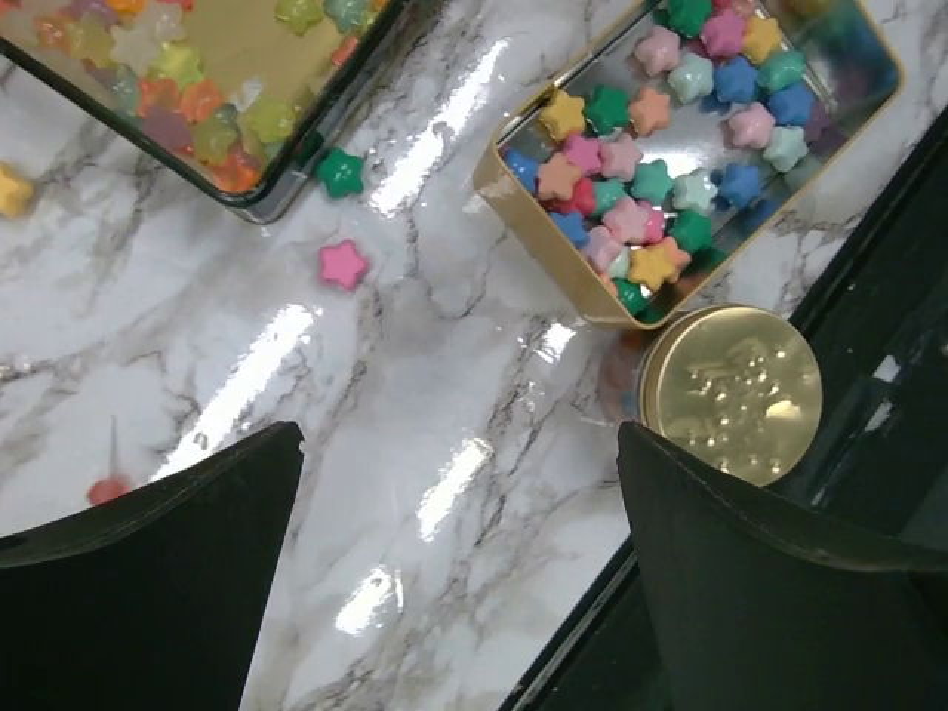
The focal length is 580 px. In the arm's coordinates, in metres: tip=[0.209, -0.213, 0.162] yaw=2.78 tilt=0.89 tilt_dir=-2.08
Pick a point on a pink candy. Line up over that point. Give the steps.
Pink candy: pixel (659, 51)
Where the gripper would land: (412, 399)
Gap right in the picture ≈ 0.124 m
Gap up in the picture ≈ 0.176 m
Picture right, in the arm's axes = (cos(yaw), sin(yaw)) = (cos(2.78), sin(2.78)) = (-0.935, 0.354)
Picture up, in the arm's axes = (-sin(yaw), cos(yaw)) = (-0.354, -0.935)
Move = gap right × picture right + gap up × picture up = 0.124 × (-0.935, 0.354) + 0.176 × (-0.354, -0.935) = (-0.178, -0.121) m
Target = tip + move = (0.209, -0.213) + (-0.178, -0.121) = (0.031, -0.334) m
Distance to move = √((-0.178)² + (-0.121)²) = 0.215 m
Lined up before the move (within 0.02 m)? 0.215 ≥ 0.02, so no
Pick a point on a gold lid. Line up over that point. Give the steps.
Gold lid: pixel (732, 385)
Where the gripper would land: (412, 399)
Gap right in the picture ≈ 0.135 m
Gap up in the picture ≈ 0.008 m
Picture right, in the arm's axes = (cos(yaw), sin(yaw)) = (cos(2.78), sin(2.78)) = (-0.935, 0.354)
Picture up, in the arm's axes = (-sin(yaw), cos(yaw)) = (-0.354, -0.935)
Move = gap right × picture right + gap up × picture up = 0.135 × (-0.935, 0.354) + 0.008 × (-0.354, -0.935) = (-0.129, 0.040) m
Target = tip + move = (0.209, -0.213) + (-0.129, 0.040) = (0.080, -0.173) m
Distance to move = √((-0.129)² + 0.040²) = 0.135 m
Lined up before the move (within 0.02 m)? 0.135 ≥ 0.02, so no
